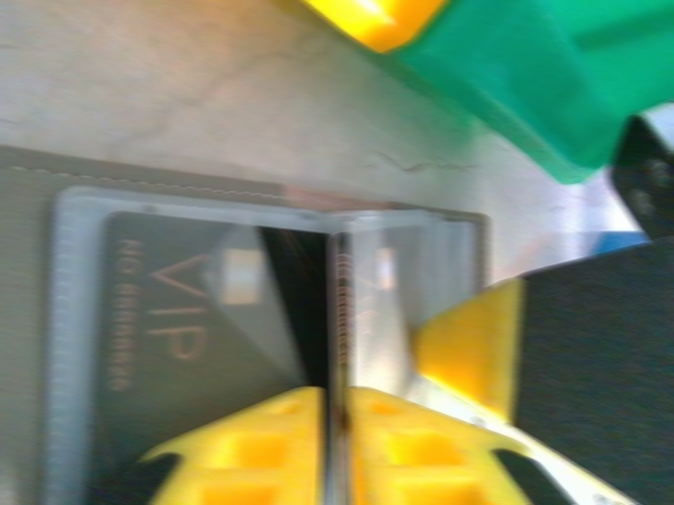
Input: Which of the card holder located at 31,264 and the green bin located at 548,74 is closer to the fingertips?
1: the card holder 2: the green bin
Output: 1
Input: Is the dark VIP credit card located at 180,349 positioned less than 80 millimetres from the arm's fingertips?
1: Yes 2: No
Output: 1
